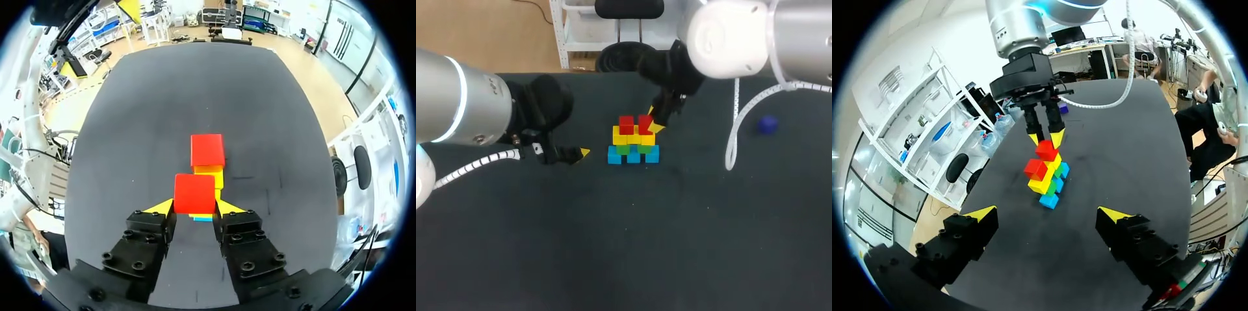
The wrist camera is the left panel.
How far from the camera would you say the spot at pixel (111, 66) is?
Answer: 168.6 centimeters from the camera.
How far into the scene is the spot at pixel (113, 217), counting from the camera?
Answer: The spot at pixel (113, 217) sits about 20.0 centimeters away.
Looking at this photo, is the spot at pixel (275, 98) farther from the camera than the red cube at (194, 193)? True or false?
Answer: true
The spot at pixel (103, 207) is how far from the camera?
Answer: The spot at pixel (103, 207) sits about 20.7 centimeters away.
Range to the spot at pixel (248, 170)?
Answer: Around 23.0 centimeters.
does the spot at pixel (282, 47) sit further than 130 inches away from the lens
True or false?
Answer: false
